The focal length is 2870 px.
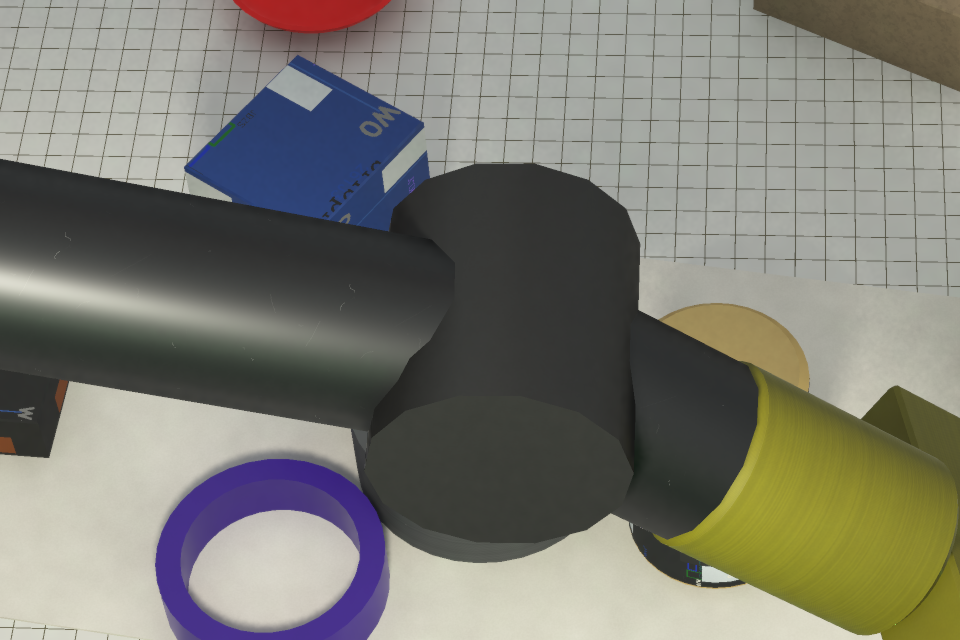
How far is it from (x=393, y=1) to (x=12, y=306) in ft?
2.251

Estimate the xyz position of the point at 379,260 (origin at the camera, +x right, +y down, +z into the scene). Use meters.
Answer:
(-0.028, -0.017, 0.798)

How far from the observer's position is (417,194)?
32.77 inches

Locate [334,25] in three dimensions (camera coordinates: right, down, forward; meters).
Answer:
(-0.071, -0.143, 1.397)

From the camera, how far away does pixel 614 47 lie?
140.5 cm

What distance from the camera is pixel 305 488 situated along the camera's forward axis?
1.234 metres

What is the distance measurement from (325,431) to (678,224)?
0.196 meters

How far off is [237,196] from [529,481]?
0.405 m

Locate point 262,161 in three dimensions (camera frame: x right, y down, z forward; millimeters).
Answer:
(-90, -66, 1194)

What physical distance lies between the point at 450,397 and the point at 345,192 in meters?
0.413

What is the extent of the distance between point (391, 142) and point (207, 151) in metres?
0.077

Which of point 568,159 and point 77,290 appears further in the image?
point 568,159

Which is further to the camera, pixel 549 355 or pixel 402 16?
pixel 402 16

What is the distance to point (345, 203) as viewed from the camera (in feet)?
3.867

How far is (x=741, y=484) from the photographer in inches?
32.72

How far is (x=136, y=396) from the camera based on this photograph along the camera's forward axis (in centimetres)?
129.3

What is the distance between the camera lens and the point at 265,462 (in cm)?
123.9

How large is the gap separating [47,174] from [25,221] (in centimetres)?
2.2

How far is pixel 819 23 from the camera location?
1394 millimetres

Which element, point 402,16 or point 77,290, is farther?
point 402,16

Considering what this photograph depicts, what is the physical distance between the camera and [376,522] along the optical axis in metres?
1.217
